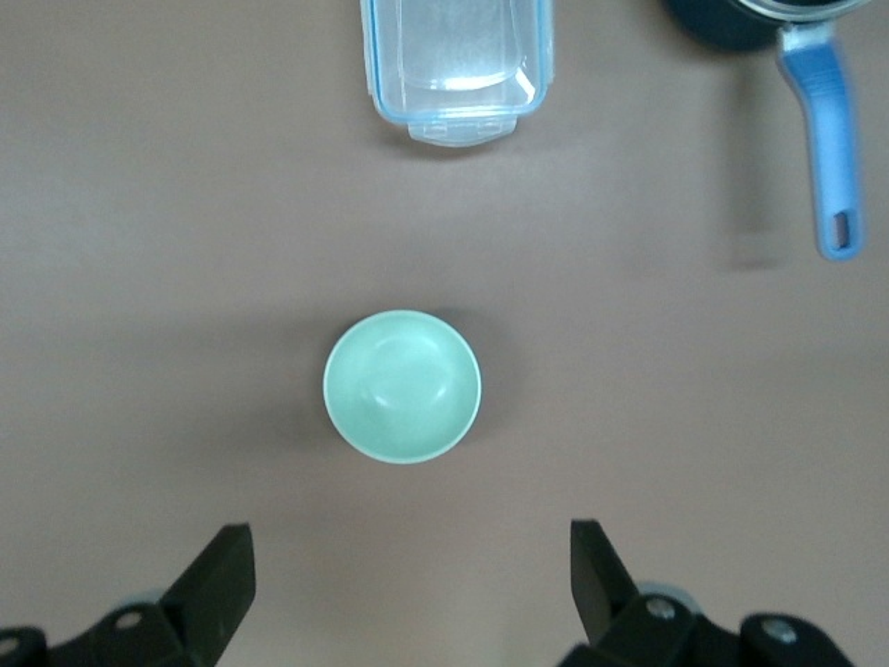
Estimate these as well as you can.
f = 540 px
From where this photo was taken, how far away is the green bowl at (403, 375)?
It's roughly 49.4 centimetres from the lens.
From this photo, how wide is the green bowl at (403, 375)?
Somewhere near 14.0 centimetres.
